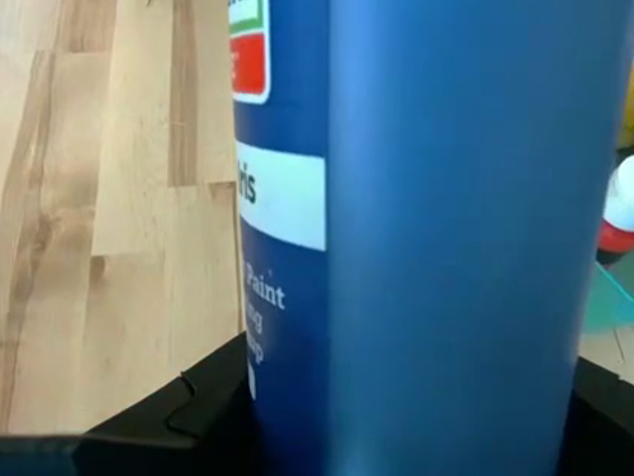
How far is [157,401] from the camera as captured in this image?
0.068m

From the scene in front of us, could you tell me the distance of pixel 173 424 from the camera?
0.062m

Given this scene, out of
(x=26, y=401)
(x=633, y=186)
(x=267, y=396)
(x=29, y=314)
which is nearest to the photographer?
(x=267, y=396)

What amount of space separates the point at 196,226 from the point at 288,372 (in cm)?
25.3

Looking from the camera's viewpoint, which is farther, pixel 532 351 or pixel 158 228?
pixel 158 228

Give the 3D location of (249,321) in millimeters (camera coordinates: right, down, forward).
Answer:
(-10, 12, 69)

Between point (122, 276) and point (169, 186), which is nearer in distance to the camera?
point (122, 276)

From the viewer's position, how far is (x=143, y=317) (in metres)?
0.277

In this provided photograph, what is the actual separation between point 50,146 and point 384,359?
13.48 inches

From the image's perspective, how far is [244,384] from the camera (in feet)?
0.243

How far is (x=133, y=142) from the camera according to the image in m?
0.333

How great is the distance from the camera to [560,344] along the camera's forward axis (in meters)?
0.056

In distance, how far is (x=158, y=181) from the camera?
0.319 m

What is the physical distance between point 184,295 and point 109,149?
0.396 feet

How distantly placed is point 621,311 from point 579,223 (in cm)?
20.9

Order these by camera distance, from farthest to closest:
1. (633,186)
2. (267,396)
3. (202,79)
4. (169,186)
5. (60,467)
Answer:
(202,79) → (169,186) → (633,186) → (267,396) → (60,467)

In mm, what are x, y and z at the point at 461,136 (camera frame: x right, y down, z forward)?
(14, -10, 45)

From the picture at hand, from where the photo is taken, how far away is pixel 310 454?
6.2 centimetres

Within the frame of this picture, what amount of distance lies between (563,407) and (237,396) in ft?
0.149

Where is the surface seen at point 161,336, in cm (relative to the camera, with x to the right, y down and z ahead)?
(-8.5, 5.5, 27.1)

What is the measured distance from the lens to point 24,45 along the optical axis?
0.375 m

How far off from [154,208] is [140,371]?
0.332ft

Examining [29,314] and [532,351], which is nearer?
[532,351]
